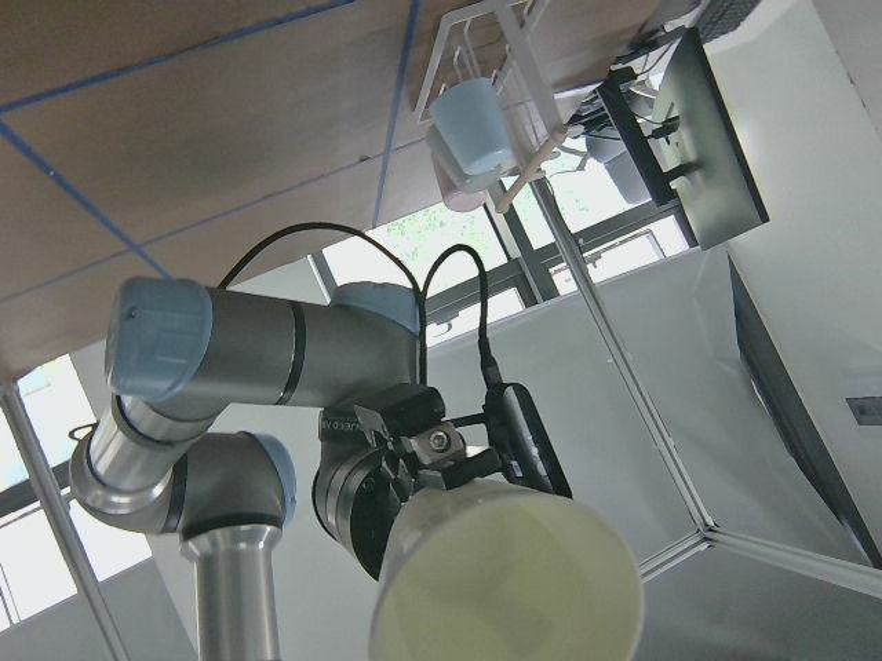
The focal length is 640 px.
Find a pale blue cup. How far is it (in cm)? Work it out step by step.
Position in the image: (466, 113)
Edge pixels: (455, 86), (490, 171)
Size in the image = sqrt((490 - 455)**2 + (171 - 86)**2) = 92 px
True size ~ 9.8 cm
Distance from the camera = focal length * true size / size in the image = 640 * 9.8 / 92 = 68.2 cm
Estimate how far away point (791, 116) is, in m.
2.261
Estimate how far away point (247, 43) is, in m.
0.588
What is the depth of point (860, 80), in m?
1.967
